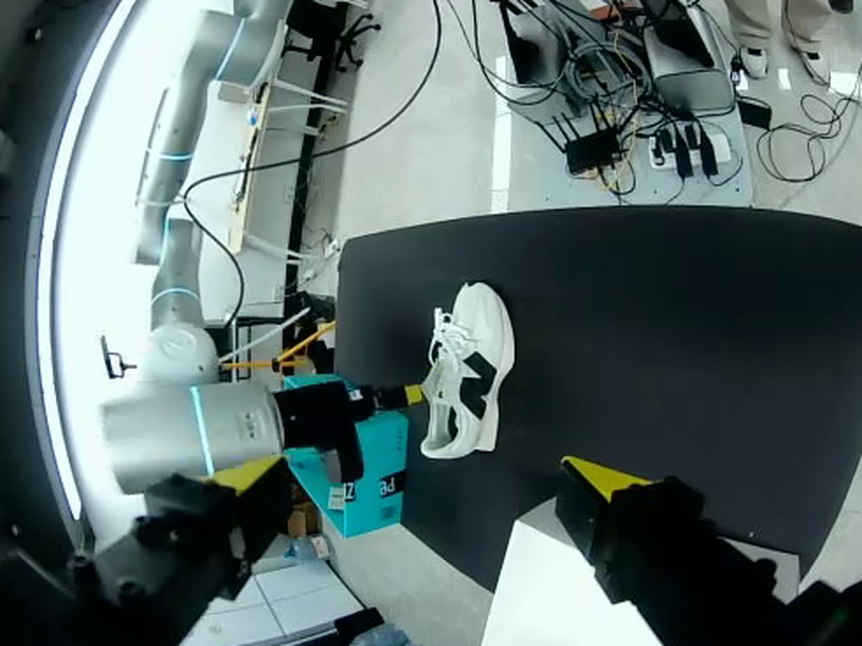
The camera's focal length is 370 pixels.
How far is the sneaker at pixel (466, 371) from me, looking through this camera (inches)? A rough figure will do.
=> Approximately 22 in
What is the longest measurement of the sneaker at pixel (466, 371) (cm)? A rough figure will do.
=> Approximately 28 cm
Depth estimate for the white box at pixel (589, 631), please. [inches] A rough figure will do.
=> Approximately 11 in
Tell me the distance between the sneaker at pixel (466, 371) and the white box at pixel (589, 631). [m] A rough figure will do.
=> Approximately 0.41 m
